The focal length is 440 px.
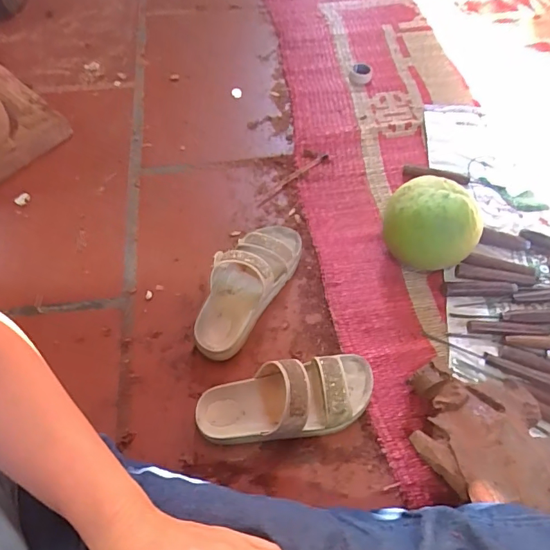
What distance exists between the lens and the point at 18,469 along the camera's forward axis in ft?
1.04

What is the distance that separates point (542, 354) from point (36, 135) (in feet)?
2.92

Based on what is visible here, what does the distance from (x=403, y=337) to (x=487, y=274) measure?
0.16m

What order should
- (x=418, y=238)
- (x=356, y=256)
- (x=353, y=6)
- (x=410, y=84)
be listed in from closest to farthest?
1. (x=418, y=238)
2. (x=356, y=256)
3. (x=410, y=84)
4. (x=353, y=6)

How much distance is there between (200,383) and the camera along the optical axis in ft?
1.98

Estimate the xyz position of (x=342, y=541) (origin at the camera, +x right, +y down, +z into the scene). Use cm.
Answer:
(5.3, 21.0, 35.0)

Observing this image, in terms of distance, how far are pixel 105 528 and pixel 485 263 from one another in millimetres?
598

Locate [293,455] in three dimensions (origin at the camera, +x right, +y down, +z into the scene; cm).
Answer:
(2.4, 22.7, 55.7)

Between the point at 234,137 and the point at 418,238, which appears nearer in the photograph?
the point at 418,238

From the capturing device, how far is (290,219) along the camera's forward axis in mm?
739

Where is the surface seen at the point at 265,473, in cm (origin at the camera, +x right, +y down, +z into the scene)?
(-1.1, 24.5, 54.8)

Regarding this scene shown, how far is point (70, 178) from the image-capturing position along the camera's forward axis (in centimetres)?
77.5

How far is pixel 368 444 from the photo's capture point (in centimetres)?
56.0

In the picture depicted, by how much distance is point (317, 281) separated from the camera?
2.231 ft

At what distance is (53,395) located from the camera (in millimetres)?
337

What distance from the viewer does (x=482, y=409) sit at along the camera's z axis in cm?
50.2

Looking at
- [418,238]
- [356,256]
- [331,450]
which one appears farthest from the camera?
[356,256]

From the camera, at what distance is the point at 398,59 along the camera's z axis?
95.9 centimetres

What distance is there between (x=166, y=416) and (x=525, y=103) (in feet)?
2.84

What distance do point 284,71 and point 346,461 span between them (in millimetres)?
764

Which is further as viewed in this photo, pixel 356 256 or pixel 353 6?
pixel 353 6

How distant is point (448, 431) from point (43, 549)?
0.40 metres
